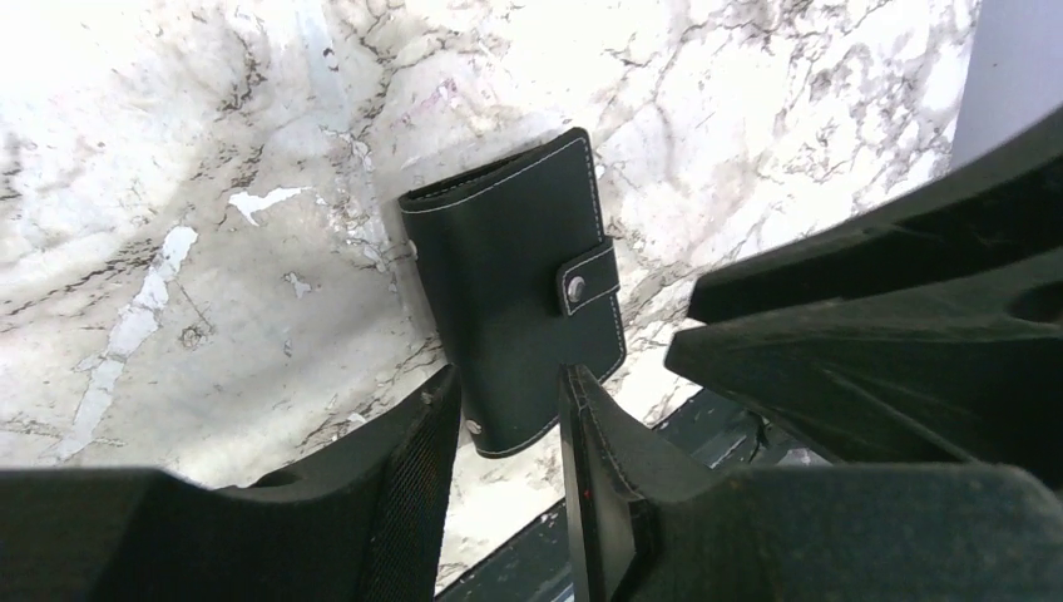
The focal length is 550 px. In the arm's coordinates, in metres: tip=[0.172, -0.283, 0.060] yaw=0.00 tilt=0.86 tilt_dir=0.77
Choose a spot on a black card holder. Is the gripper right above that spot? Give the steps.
Black card holder: at (514, 251)
Going straight down, the gripper lands at: (416, 324)
Gap right in the image ≈ 0.028 m
Gap up in the image ≈ 0.025 m
Image right, in the arm's axes = (cos(yaw), sin(yaw)) = (cos(0.00), sin(0.00)) = (1.000, 0.000)
Image up, in the arm's axes = (-sin(yaw), cos(yaw)) = (0.000, 1.000)
Move = gap right * image right + gap up * image up = 0.028 * (1.000, 0.000) + 0.025 * (0.000, 1.000) = (0.028, 0.025) m
Goal = tip + move = (0.172, -0.283) + (0.028, 0.025) = (0.200, -0.258) m
Length of the move = sqrt(0.028^2 + 0.025^2) = 0.038 m
Lined up (within 0.02 m)? 0.038 >= 0.02, so no
